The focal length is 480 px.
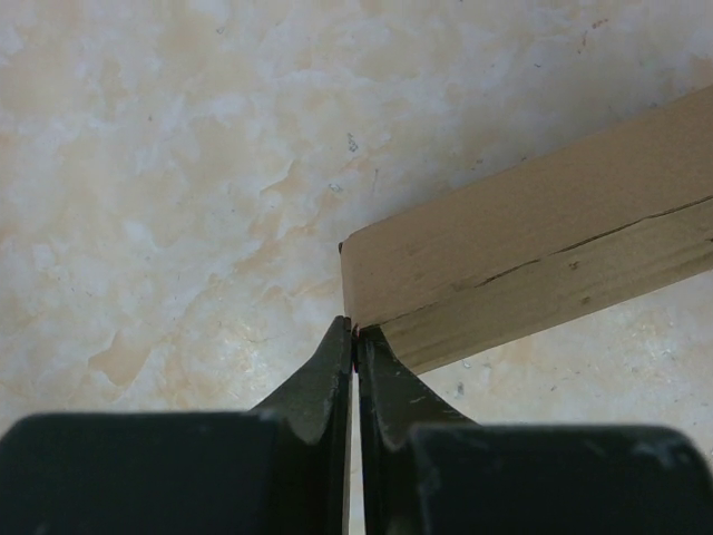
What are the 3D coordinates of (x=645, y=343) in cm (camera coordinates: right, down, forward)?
(14.8, 3.9, 24.4)

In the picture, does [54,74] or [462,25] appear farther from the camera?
[54,74]

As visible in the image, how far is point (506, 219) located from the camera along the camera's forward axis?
0.14 meters

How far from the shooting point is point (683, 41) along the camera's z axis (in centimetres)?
23.3

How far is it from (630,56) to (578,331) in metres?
0.14

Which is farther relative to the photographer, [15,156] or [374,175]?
[15,156]

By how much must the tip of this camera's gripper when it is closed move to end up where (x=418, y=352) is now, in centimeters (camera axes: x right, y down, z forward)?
(2.0, 0.8, 0.6)

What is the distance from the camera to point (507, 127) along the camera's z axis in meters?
0.25

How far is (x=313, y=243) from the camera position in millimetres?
266

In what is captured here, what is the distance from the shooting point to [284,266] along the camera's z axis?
0.27 meters

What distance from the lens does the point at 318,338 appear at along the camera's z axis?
0.27 meters

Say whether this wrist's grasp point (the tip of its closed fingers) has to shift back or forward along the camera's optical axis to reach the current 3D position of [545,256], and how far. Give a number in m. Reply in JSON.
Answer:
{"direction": "back", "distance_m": 0.022}

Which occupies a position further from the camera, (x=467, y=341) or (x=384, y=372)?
(x=467, y=341)

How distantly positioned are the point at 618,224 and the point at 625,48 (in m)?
0.16

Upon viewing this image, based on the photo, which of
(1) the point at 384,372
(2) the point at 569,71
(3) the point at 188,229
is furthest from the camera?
(3) the point at 188,229

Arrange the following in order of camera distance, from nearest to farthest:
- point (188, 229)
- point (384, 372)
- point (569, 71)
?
1. point (384, 372)
2. point (569, 71)
3. point (188, 229)

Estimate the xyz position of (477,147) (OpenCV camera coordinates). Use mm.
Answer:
(63, -62, 250)

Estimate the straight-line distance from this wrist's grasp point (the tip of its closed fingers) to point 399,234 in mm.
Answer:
32

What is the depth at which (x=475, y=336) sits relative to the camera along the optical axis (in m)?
0.16

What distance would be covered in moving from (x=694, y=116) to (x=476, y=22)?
137 millimetres

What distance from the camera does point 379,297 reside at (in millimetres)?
128

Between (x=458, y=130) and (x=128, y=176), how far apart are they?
18.9cm

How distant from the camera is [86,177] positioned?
283 millimetres

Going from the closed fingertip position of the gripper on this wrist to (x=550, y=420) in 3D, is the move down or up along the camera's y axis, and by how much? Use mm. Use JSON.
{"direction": "down", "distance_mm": 62}

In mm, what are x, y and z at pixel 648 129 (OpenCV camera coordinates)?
(89, -42, 146)

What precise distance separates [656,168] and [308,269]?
0.575 ft

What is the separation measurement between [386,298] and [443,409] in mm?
51
